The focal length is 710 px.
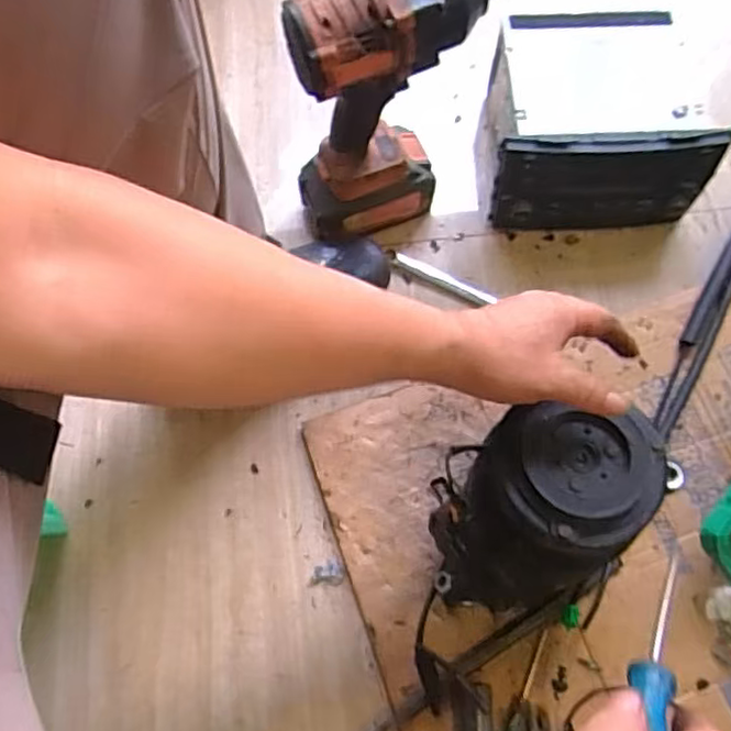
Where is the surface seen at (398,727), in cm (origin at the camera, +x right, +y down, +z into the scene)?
(2.7, 29.5, 58.7)

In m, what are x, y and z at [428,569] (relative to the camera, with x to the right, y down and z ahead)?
(0.056, 0.181, 0.635)

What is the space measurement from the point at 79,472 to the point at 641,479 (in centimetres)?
49.6

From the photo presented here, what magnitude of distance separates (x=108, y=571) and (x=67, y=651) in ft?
0.236

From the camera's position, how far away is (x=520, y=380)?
0.417 metres

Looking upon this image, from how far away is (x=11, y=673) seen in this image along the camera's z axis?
279 millimetres

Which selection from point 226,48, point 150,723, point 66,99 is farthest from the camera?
point 226,48

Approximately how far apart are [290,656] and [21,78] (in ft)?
1.626

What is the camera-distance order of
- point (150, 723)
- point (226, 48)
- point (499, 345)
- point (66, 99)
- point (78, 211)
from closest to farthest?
point (78, 211)
point (66, 99)
point (499, 345)
point (150, 723)
point (226, 48)

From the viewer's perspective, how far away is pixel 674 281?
2.400ft

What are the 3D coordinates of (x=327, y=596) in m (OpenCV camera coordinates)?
(-0.034, 0.204, 0.633)

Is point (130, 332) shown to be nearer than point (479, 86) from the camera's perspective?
Yes

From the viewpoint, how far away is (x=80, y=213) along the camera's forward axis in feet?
0.946

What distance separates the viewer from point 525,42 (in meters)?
0.725

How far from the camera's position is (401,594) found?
626 millimetres

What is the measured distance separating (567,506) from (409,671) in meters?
0.250

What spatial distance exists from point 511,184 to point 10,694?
585mm

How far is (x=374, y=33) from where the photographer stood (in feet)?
1.659

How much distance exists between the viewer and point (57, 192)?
28.5 centimetres

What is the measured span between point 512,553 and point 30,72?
1.303 feet

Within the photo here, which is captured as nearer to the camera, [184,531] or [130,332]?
[130,332]

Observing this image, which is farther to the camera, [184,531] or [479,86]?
[479,86]

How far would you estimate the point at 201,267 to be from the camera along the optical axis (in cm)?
31.5
